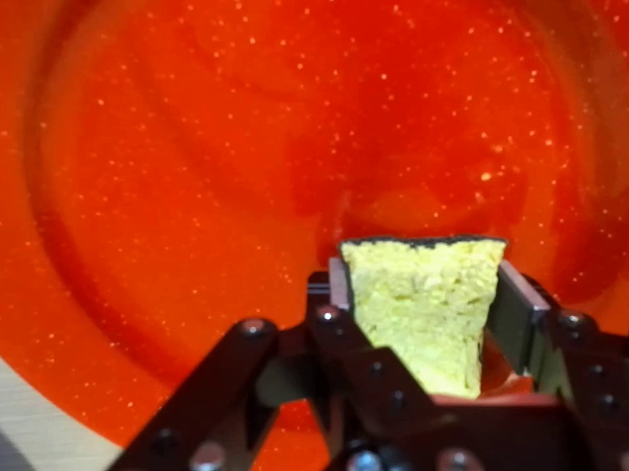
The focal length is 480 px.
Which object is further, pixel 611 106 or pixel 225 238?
pixel 225 238

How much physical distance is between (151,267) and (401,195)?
0.097m

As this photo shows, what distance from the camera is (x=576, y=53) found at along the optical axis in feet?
0.465

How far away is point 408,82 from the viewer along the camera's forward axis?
0.149 meters

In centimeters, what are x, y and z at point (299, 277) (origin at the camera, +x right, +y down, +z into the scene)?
(-0.6, 1.6, 18.0)

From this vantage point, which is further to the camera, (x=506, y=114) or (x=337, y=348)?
(x=506, y=114)

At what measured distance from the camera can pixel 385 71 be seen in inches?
5.80

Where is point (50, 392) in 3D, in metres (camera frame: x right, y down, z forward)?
(-0.104, 0.062, 0.192)

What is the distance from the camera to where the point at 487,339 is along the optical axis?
0.585 ft

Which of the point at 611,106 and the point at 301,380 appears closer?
the point at 301,380

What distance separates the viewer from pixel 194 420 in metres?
0.090

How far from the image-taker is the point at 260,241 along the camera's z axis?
6.93 inches

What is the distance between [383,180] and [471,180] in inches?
1.15

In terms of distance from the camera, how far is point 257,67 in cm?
14.9

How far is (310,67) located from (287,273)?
0.074 meters

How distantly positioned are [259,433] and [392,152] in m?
0.095

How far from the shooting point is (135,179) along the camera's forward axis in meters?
0.171

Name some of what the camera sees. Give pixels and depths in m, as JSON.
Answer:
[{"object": "sponge", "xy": [418, 333], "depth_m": 0.152}]
